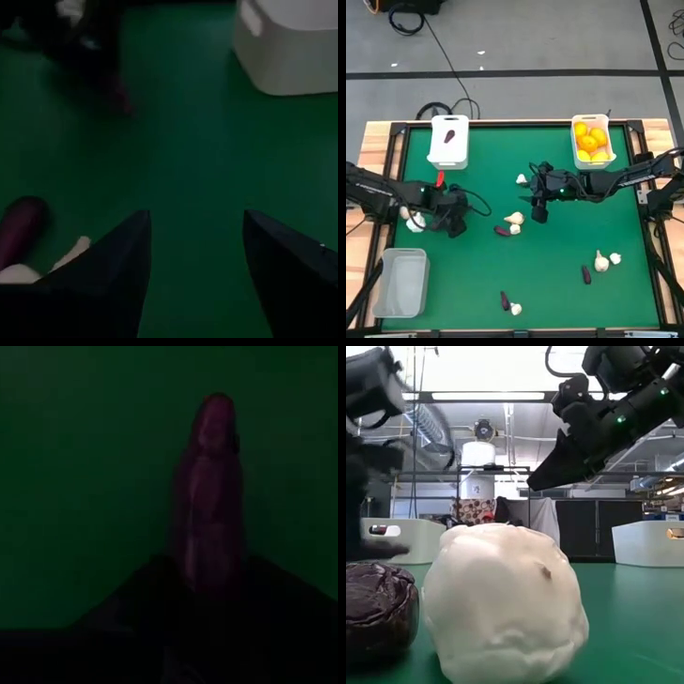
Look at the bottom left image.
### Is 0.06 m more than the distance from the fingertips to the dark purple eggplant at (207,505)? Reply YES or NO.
YES.

